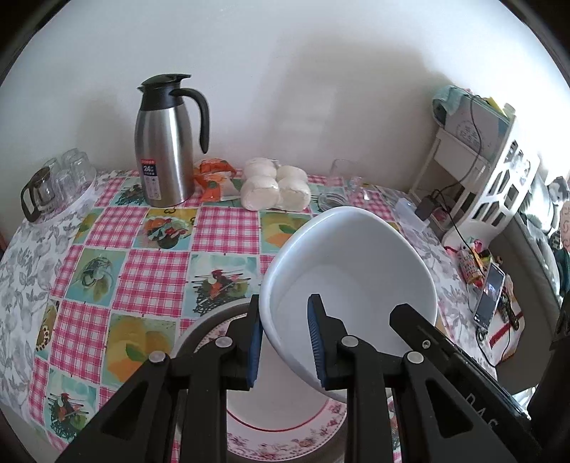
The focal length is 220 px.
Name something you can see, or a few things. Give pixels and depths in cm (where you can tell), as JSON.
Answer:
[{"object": "steel thermos", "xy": [165, 142], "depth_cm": 33.3}, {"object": "orange packet", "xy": [213, 177], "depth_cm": 44.9}, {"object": "white shelf", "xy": [499, 177]}, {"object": "floral-rimmed plate", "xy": [285, 432], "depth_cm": 13.4}]

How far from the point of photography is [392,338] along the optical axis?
13.8cm

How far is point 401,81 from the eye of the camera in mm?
438

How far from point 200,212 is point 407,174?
0.709m

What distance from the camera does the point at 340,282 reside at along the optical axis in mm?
166

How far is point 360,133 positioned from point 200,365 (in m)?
0.682

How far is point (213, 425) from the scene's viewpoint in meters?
0.040

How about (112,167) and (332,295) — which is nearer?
(332,295)

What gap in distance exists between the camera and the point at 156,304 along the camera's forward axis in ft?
0.930

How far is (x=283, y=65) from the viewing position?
0.406 meters

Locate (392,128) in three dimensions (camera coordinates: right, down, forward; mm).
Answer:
(342, -368, 557)

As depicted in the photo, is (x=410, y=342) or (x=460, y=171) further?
(x=460, y=171)

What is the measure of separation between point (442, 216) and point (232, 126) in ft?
2.615

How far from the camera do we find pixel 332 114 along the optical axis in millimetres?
522

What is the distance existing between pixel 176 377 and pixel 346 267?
138mm

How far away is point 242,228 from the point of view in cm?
42.0

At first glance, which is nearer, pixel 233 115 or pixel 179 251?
pixel 179 251

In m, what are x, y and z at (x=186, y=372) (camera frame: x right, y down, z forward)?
(-0.035, 0.047, 0.064)
